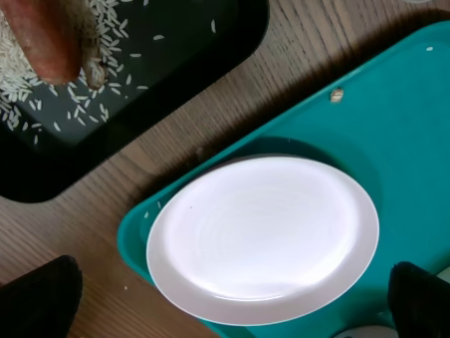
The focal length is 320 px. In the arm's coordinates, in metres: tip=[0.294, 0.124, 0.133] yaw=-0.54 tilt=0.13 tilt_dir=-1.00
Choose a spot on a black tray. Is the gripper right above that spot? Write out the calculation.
Black tray: pixel (26, 169)
Where the gripper would land: (210, 106)
Error right in the picture ≈ -0.120 m
Error up in the picture ≈ -0.033 m
Picture right, in the arm's axes = (cos(yaw), sin(yaw)) = (cos(-0.54), sin(-0.54)) = (0.858, -0.514)
Picture up, in the arm's axes = (-sin(yaw), cos(yaw)) = (0.514, 0.858)
Move = error right × picture right + error up × picture up = -0.120 × (0.858, -0.514) + (-0.033) × (0.514, 0.858) = (-0.120, 0.033) m
New position = tip + move = (0.294, 0.124) + (-0.120, 0.033) = (0.174, 0.157) m
Distance to move = √((-0.120)² + 0.033²) = 0.124 m
Lined up (within 0.02 m)? 0.124 ≥ 0.02, so no
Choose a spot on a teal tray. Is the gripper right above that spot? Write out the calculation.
Teal tray: pixel (395, 135)
Where the gripper would land: (210, 106)
Error right in the picture ≈ 0.137 m
Error up in the picture ≈ -0.025 m
Picture right, in the arm's axes = (cos(yaw), sin(yaw)) = (cos(-0.54), sin(-0.54)) = (0.858, -0.514)
Picture up, in the arm's axes = (-sin(yaw), cos(yaw)) = (0.514, 0.858)
Move = error right × picture right + error up × picture up = 0.137 × (0.858, -0.514) + (-0.025) × (0.514, 0.858) = (0.105, -0.092) m
New position = tip + move = (0.294, 0.124) + (0.105, -0.092) = (0.399, 0.032) m
Distance to move = √(0.105² + (-0.092)²) = 0.140 m
Lined up (within 0.02 m)? 0.140 ≥ 0.02, so no
